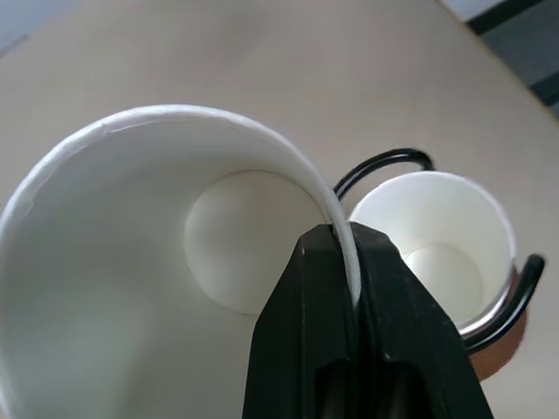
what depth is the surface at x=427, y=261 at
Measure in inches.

10.6 inches.

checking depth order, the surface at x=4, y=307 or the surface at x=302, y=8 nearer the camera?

The surface at x=4, y=307.

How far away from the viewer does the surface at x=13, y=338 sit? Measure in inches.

3.1 inches.

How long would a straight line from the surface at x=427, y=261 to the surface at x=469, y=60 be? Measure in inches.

6.5 inches.

